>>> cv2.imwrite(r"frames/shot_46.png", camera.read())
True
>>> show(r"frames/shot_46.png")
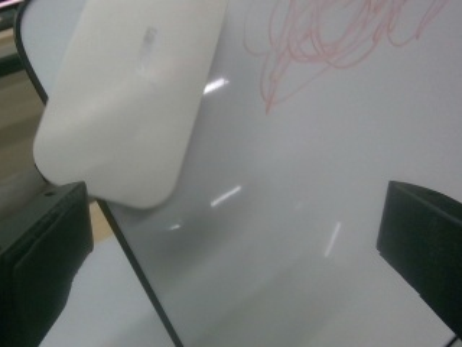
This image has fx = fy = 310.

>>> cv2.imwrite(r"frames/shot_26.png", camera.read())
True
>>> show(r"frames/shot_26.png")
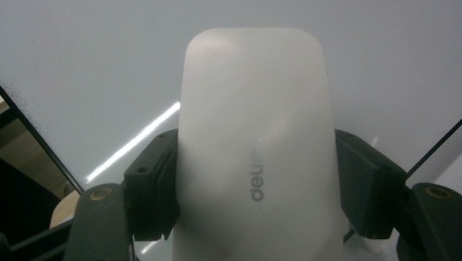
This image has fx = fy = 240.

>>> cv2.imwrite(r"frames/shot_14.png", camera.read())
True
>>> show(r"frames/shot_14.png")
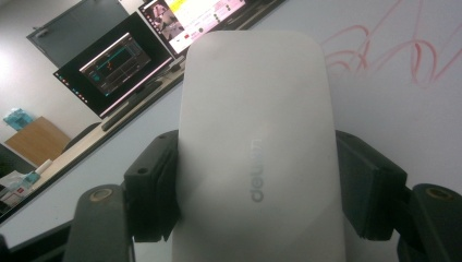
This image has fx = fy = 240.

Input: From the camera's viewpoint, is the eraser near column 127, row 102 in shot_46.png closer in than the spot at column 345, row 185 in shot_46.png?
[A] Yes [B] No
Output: [A]
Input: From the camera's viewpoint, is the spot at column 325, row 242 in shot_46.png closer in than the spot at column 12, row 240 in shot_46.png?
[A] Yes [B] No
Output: [B]
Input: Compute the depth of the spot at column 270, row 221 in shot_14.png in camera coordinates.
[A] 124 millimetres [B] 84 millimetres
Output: [B]
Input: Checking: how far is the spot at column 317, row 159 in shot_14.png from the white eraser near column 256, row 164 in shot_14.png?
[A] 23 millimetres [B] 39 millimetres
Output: [A]
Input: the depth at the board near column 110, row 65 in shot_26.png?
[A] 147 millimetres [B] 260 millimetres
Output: [A]
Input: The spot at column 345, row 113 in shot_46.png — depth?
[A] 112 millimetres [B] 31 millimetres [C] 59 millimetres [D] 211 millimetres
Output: [D]
